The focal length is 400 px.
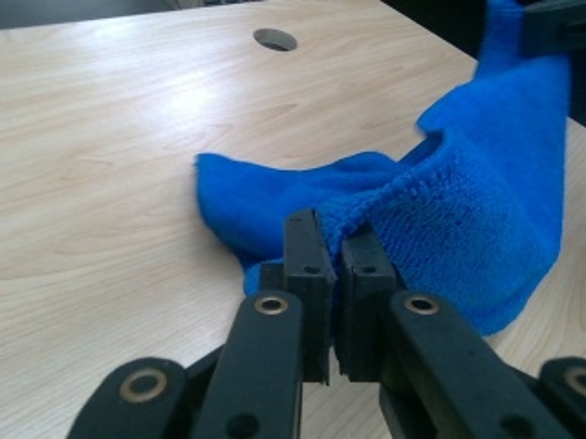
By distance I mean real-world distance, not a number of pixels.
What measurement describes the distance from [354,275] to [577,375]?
3.7 cm

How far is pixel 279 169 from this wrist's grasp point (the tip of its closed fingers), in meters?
0.19

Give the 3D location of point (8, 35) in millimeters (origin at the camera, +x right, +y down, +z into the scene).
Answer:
(-239, -155, 324)

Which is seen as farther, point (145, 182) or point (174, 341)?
point (145, 182)

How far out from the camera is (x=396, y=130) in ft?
1.22

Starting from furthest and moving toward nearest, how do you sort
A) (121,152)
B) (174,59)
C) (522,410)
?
(174,59) > (121,152) > (522,410)

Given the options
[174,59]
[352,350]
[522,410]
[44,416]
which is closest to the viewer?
[522,410]

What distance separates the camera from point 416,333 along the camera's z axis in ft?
0.21

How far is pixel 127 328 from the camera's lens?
7.70 inches

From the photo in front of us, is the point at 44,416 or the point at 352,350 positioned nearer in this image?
the point at 352,350

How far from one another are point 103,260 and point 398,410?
191 mm

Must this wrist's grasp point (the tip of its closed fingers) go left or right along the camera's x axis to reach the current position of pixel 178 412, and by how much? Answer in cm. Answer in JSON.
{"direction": "left", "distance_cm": 2.2}

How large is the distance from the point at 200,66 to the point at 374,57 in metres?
0.21

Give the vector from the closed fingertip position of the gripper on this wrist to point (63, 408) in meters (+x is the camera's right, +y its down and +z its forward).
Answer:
(-0.106, 0.074, 0.053)

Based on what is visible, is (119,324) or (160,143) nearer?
(119,324)

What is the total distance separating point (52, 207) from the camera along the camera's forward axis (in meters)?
0.23

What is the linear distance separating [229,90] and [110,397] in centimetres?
32.7

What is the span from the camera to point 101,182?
0.25 metres

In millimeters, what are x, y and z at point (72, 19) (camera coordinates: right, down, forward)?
(-795, -722, 1398)

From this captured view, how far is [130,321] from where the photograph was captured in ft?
0.65

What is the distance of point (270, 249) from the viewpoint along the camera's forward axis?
221 millimetres

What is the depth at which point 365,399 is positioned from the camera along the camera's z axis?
7.97 inches

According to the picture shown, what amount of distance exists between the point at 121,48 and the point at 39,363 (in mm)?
283

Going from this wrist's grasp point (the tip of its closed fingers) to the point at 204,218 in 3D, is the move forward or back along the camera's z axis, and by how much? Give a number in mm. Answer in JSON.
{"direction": "forward", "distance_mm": 128}

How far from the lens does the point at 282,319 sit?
68mm

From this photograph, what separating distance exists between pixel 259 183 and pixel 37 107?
17.4 centimetres

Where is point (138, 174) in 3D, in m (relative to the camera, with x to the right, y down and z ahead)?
(-0.103, -0.030, 0.262)
